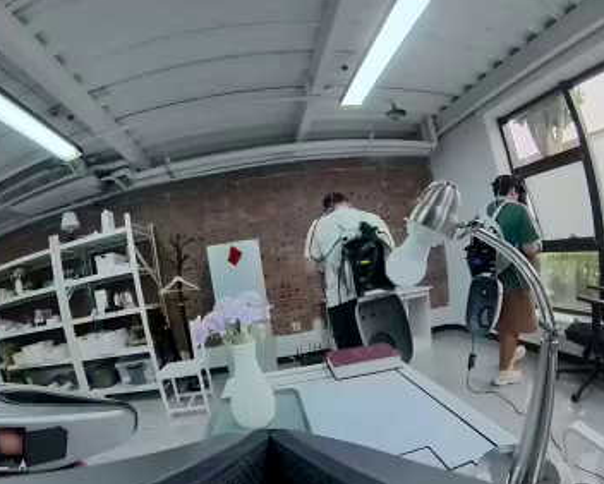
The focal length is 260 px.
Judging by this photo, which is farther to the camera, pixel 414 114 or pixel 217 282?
pixel 414 114

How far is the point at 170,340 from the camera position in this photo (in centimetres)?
253.8

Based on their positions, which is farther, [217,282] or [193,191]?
[193,191]

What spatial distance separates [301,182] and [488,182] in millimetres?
2170

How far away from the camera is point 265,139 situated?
11.001 feet

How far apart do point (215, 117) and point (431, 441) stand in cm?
307.9

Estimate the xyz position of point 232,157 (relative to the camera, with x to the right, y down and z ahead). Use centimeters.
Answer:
(-73.4, -94.3, 280.8)

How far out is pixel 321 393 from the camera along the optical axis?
0.626 metres

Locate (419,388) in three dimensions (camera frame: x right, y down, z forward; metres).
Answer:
(0.316, 0.363, 0.575)

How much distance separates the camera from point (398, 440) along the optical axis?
0.390m

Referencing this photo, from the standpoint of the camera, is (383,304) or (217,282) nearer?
(383,304)

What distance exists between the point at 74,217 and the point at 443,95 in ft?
14.107

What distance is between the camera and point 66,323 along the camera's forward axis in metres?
2.088

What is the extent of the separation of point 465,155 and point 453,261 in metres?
1.363

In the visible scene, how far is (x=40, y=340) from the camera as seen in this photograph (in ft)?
7.673

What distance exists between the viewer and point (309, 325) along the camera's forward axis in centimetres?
304.4

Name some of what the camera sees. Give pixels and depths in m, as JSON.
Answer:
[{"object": "vase", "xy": [249, 390], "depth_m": 0.483}]

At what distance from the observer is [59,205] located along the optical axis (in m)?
2.682
